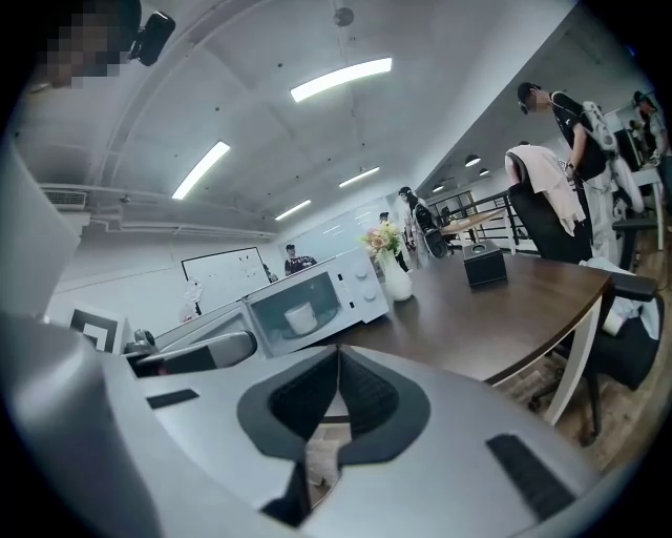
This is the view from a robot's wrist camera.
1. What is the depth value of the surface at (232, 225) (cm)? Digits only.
385
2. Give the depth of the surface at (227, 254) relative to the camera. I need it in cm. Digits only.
200
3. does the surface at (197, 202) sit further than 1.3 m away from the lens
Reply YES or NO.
YES
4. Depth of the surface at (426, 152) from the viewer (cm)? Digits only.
320
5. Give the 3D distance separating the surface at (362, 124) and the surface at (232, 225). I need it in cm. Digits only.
429
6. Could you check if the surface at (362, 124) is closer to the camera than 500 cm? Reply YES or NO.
YES
